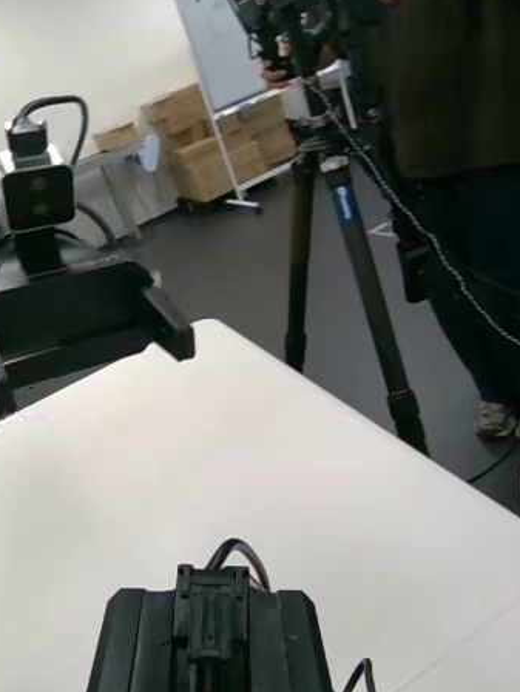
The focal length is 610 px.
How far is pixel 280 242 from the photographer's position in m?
4.06

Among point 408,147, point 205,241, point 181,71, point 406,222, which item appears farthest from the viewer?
point 181,71

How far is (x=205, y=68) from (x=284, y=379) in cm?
428.8

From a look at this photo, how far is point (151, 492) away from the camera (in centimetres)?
83.7

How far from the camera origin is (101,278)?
35.8 centimetres

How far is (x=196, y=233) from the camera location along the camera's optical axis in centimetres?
495.9

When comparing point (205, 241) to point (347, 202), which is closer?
point (347, 202)

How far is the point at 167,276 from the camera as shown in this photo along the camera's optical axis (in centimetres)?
420.4

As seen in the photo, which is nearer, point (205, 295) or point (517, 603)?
point (517, 603)

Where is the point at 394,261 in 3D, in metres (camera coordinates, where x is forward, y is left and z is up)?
(3.240, -0.705, 0.452)

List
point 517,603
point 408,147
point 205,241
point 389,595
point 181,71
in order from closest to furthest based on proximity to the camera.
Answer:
point 517,603
point 389,595
point 408,147
point 205,241
point 181,71

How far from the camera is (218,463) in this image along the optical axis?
33.38 inches

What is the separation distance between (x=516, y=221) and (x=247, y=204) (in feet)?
12.47

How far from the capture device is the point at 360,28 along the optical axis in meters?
0.91

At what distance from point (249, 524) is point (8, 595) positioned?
313mm

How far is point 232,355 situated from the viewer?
44.40 inches

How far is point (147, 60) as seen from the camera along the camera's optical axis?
511.4 cm

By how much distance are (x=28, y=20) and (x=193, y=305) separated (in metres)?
3.01

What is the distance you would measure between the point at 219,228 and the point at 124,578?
4293 millimetres

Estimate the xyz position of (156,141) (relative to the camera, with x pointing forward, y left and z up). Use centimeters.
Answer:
(515.1, 90.0, 179.1)

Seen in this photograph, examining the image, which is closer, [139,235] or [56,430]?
[56,430]

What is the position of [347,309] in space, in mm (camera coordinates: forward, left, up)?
(2892, -410, 178)

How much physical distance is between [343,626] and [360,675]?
58mm
